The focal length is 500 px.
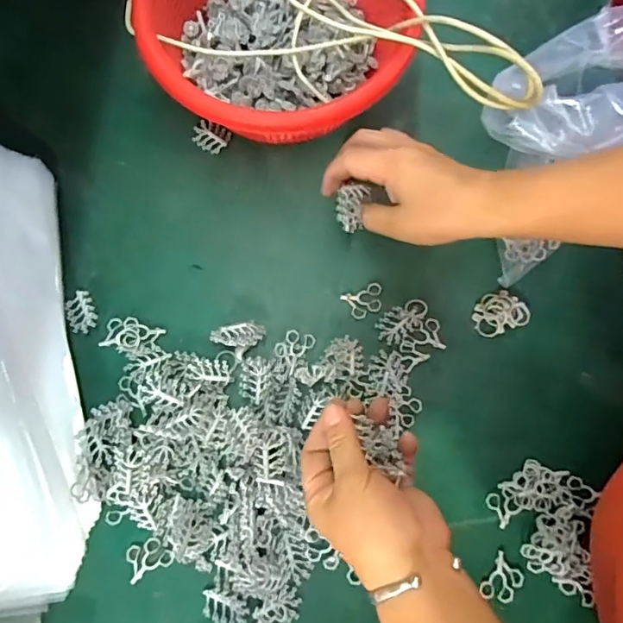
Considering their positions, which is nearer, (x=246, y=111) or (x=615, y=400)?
(x=246, y=111)

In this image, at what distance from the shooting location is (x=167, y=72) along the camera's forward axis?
0.390 m

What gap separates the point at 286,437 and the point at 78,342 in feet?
0.632

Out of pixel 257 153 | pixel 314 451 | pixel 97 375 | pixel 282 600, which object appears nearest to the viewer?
pixel 314 451

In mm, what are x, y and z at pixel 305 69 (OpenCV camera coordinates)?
(-5, -219, 453)

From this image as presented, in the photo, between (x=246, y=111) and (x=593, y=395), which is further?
(x=593, y=395)

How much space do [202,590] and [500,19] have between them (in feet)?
1.885

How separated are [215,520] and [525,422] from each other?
26.1cm

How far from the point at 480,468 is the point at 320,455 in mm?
150

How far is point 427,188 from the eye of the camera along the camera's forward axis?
343 mm

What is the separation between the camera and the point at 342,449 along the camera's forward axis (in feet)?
1.020

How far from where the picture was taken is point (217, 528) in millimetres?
380

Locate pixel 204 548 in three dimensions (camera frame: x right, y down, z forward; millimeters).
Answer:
(-80, 178, 376)

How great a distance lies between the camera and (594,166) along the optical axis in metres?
0.317

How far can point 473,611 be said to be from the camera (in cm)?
26.8

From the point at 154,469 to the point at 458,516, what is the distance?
242 mm

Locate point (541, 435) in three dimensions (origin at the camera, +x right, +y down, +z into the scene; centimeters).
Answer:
(18.8, 10.1, 40.8)

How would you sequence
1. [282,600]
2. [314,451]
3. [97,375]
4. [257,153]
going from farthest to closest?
[257,153]
[97,375]
[282,600]
[314,451]

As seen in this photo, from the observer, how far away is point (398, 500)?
0.965ft

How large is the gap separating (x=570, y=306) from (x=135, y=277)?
1.228 feet

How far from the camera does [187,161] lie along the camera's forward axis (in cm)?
46.0

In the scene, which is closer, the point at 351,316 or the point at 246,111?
the point at 246,111

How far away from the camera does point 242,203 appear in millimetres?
459
